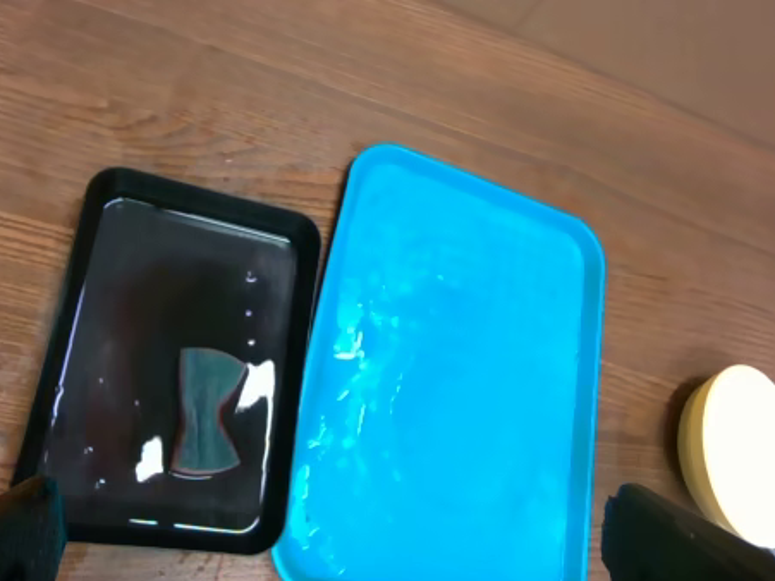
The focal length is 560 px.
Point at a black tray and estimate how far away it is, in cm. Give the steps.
Pixel: (193, 260)
Edges: (137, 544), (226, 196)
Size in the image = √((226 − 137)² + (544 − 196)²) = 359 px
Physical size ≈ 28.2 cm
Depth = focal length × physical size ÷ size in the image = 560 × 28.2 ÷ 359 = 44.0 cm
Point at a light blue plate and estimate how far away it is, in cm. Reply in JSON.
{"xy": [439, 530], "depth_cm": 48.7}
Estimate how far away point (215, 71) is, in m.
0.518
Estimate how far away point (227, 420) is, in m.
0.446
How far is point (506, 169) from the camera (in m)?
0.612
